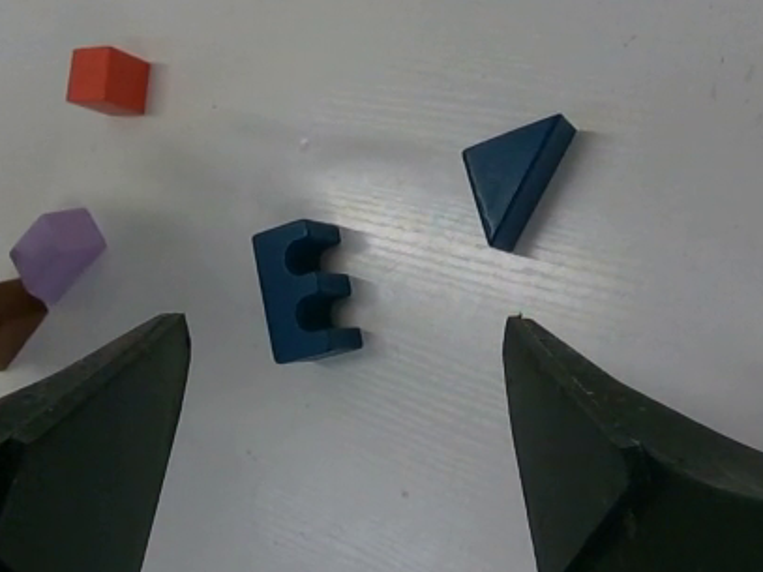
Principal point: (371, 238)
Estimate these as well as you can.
Input: Give the blue triangle's coordinates in the camera frame, in cm, with axes x right, y down, z forward.
Output: (5.3, -2.7, 28.0)
